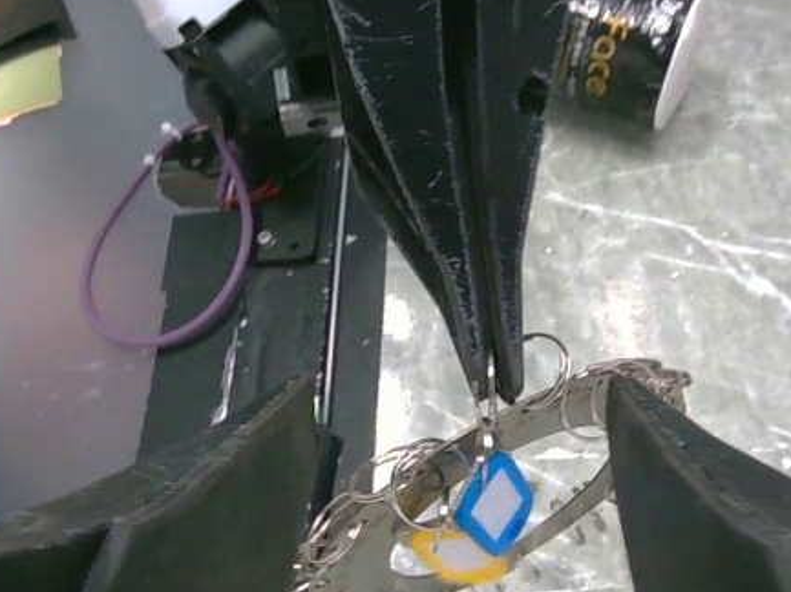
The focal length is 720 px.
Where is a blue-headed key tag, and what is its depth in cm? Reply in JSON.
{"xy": [497, 501], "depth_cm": 19.1}
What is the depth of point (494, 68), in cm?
14.8
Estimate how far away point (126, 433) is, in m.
0.473
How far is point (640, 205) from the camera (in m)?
0.527
